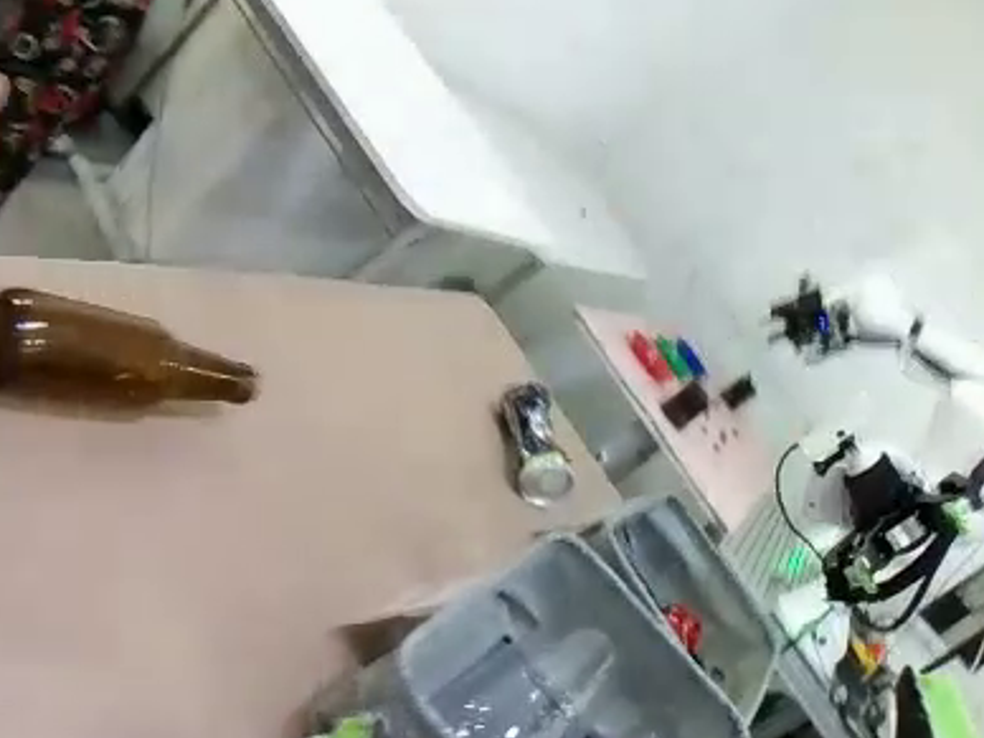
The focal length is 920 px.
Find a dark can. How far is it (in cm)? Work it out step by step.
Location: (533, 442)
Edges: (516, 387), (551, 504)
Span in pixels = sqrt((551 - 516)^2 + (504 - 387)^2) = 122 px
Real span ≈ 13.0 cm
Depth = focal length * real span / span in pixels = 920 * 13.0 / 122 = 98.0 cm
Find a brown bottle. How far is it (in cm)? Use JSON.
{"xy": [107, 353], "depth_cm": 43.8}
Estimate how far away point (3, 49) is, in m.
0.944
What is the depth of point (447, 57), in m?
2.343
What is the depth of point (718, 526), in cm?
206.5
